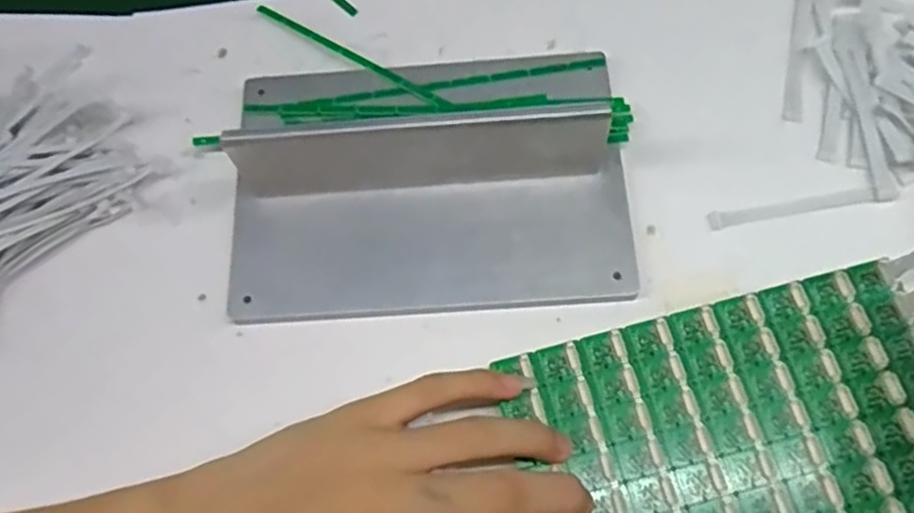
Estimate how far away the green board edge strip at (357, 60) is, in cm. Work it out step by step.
Edge pixels: (257, 6), (452, 109)
Real span ≈ 12.2 cm
Span in pixels = √((452 − 257)² + (109 − 6)²) = 221 px
Focal length ≈ 700 px
Depth = focal length × real span ÷ span in pixels = 700 × 12.2 ÷ 221 = 38.6 cm
